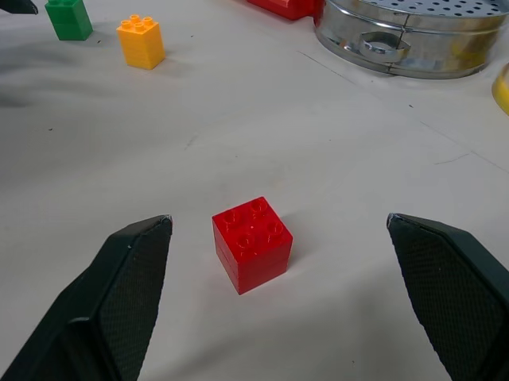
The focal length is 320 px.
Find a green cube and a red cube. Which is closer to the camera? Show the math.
Green cube: at (69, 19), depth: about 34.4 cm
Red cube: at (250, 244), depth: about 14.5 cm
Compare the depths: 14.5 < 34.4
Answer: red cube
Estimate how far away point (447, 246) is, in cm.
7.3
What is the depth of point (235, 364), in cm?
13.4
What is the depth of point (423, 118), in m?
0.28
